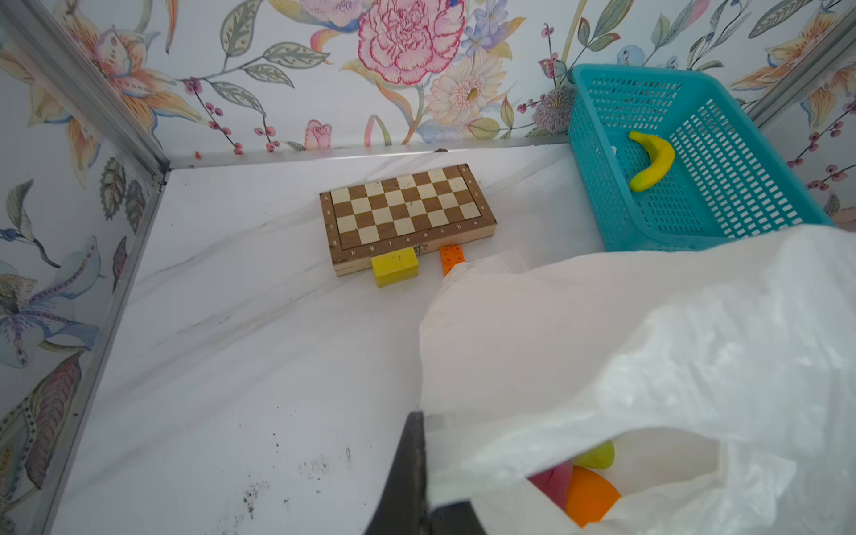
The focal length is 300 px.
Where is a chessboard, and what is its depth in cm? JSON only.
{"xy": [426, 212], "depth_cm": 44.3}
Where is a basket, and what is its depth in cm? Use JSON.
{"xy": [729, 192], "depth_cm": 47.9}
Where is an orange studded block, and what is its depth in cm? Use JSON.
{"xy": [453, 253], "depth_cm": 43.5}
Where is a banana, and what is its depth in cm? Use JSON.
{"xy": [658, 147], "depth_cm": 54.5}
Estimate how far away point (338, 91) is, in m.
0.487
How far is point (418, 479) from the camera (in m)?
0.067
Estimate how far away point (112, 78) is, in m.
0.417
